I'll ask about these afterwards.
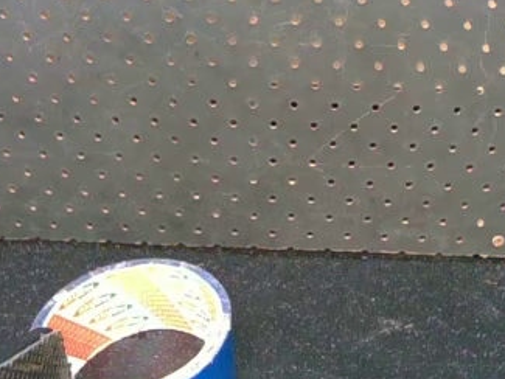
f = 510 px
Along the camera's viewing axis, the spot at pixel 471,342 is 11 inches out.
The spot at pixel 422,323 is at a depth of 12 inches.
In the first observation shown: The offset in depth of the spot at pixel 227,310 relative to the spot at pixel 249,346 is -2 inches.
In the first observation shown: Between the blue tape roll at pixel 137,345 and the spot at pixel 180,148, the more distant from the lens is the spot at pixel 180,148.
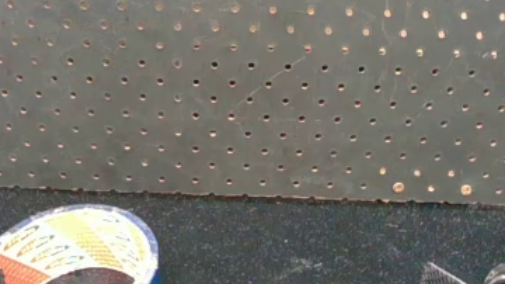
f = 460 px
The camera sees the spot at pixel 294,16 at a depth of 12 inches.
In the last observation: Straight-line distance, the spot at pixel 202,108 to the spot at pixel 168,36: 2 inches.
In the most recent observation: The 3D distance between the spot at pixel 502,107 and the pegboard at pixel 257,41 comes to 7 inches.
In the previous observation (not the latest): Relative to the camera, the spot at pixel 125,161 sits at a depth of 14 inches.
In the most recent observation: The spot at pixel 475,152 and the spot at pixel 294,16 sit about 7 inches from each other.
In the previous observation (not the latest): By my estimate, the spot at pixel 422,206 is 13 inches from the camera.
